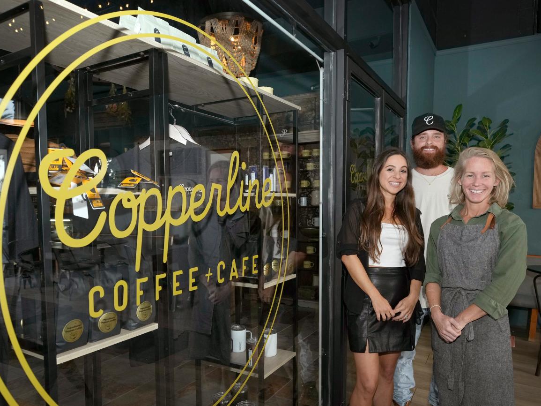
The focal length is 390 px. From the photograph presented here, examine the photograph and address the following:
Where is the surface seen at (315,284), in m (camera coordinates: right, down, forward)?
(0.26, 0.46, 2.22)

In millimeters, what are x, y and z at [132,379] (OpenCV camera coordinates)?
(-410, 523, 1162)

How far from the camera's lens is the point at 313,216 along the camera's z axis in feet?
7.08

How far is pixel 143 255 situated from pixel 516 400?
298cm

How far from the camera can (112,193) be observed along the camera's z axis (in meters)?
1.03

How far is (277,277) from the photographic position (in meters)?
1.89

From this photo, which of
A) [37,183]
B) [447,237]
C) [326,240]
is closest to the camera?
[37,183]

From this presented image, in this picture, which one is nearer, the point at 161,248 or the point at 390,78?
the point at 161,248

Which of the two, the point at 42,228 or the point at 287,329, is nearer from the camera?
the point at 42,228

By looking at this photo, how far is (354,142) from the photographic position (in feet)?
8.25

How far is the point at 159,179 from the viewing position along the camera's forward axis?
1.18 meters

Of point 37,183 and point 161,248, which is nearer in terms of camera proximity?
point 37,183

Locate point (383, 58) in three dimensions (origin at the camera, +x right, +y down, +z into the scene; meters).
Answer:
(0.93, -1.19, 3.22)

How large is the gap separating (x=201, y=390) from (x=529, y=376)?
306 cm

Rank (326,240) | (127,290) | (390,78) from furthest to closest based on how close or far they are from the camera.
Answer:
(390,78) → (326,240) → (127,290)

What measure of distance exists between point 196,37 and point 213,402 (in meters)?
1.32

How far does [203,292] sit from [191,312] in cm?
8

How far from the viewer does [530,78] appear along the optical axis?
462cm

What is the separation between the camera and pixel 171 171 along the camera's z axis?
1.23 m

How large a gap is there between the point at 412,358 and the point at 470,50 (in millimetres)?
4143

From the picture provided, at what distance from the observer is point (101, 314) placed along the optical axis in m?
1.05

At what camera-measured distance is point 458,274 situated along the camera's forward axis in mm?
1765

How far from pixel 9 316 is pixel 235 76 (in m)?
1.11
